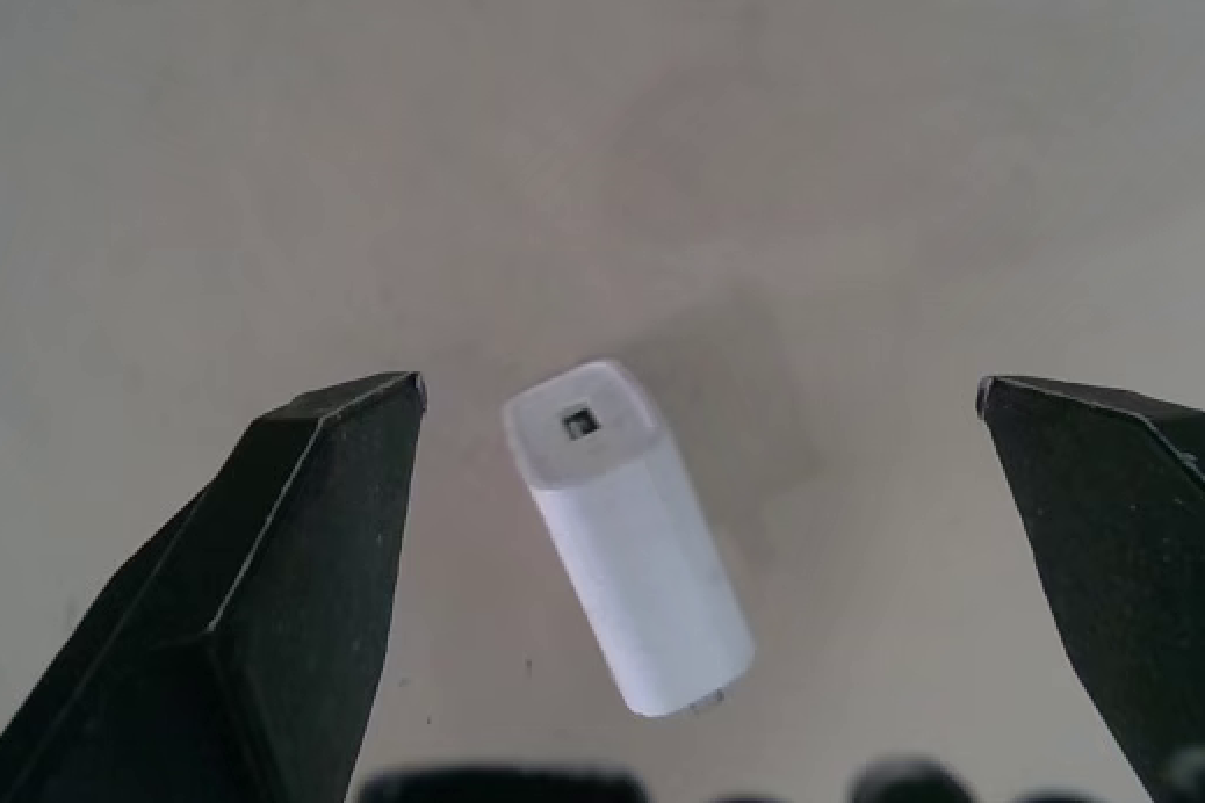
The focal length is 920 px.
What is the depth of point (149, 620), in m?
0.060
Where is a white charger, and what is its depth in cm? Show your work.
Pixel: (623, 539)
Endpoints: (560, 373), (707, 699)
Size in the image = √((707 - 560)² + (699 - 373)²) = 358 px
Real size ≈ 5.2 cm
Depth = focal length · real size / size in the image = 920 · 5.2 / 358 = 13.4 cm
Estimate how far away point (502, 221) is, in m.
0.142
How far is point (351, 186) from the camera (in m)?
0.135
